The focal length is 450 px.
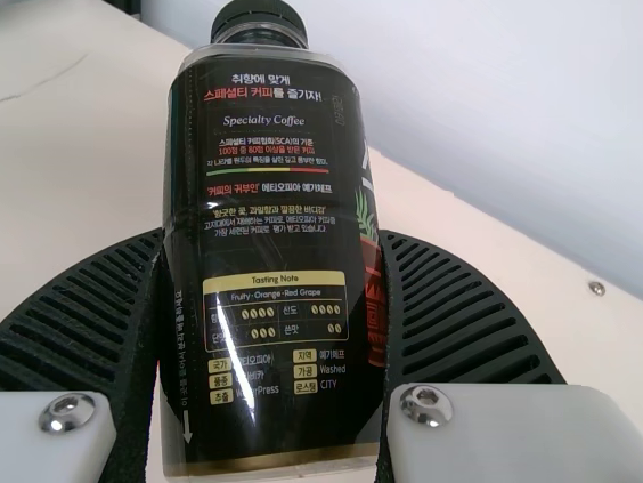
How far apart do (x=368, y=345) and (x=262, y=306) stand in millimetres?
25

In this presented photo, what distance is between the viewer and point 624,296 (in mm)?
398

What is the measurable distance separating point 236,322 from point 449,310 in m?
0.04

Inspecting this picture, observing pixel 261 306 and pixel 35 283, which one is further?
pixel 35 283

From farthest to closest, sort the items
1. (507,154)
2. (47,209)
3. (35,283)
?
(507,154), (47,209), (35,283)

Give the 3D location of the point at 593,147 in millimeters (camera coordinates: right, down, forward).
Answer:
(242, -83, 402)

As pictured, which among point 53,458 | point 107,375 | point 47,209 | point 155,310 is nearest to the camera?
point 53,458

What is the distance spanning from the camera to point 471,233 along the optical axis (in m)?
0.40

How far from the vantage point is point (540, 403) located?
0.06 meters

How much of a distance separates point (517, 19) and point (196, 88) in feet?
1.18

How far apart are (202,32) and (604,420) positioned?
55.0 cm

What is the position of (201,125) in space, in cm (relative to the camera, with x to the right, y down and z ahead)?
(-2.8, -2.7, 10.5)

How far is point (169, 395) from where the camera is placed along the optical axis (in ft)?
0.31

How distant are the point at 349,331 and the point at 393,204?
0.31m

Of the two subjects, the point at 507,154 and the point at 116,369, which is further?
the point at 507,154

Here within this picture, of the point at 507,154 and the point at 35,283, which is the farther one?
the point at 507,154

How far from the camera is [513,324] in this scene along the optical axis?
8.7 cm

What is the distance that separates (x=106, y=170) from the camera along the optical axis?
0.32 m

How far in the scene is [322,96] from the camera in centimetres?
11.3

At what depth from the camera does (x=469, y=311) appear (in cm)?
9.0

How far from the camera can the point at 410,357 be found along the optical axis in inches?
3.12

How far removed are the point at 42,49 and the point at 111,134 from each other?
132 millimetres

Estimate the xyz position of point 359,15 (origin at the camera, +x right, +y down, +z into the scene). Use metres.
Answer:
(0.036, -0.215, 0.427)
